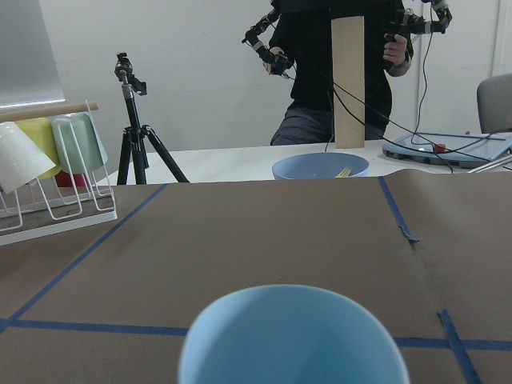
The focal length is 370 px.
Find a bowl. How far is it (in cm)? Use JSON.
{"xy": [324, 164], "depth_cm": 83.7}
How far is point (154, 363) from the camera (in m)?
0.29
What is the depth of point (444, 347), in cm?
28.3
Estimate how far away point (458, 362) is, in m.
0.27
